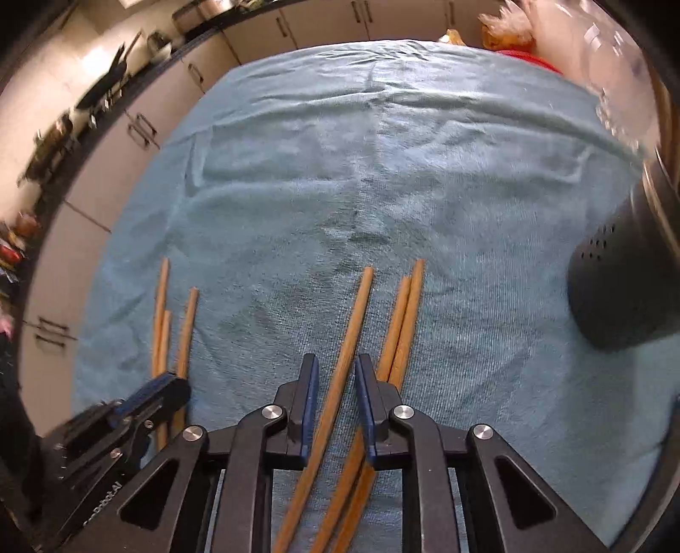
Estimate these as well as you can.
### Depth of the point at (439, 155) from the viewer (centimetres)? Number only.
15.0

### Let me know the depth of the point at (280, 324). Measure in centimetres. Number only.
14.0

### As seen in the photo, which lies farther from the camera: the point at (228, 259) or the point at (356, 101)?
point at (356, 101)

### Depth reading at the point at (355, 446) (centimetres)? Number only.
11.0

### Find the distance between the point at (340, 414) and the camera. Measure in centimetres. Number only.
11.8

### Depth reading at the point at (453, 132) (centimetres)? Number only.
15.4

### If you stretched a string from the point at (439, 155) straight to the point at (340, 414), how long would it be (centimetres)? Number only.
17.1

